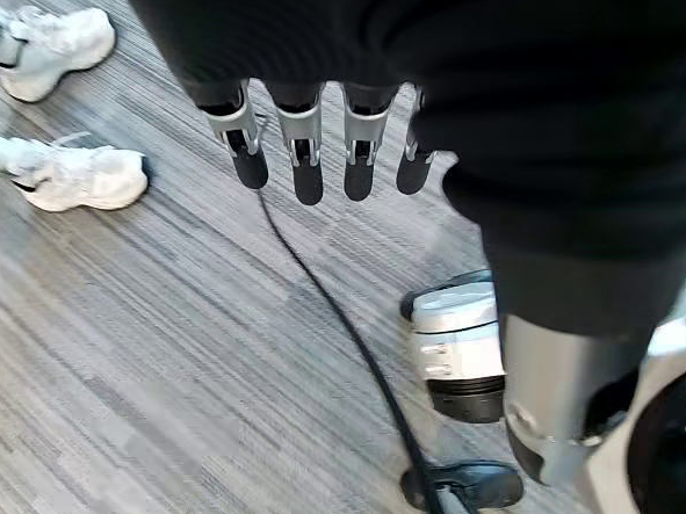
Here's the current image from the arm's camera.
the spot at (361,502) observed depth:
22 in
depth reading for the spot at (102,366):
27 in
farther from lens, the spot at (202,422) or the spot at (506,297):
The spot at (202,422)
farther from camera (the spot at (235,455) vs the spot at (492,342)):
The spot at (235,455)
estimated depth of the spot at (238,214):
27 in
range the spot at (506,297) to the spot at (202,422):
27 in
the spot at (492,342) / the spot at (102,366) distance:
28 in
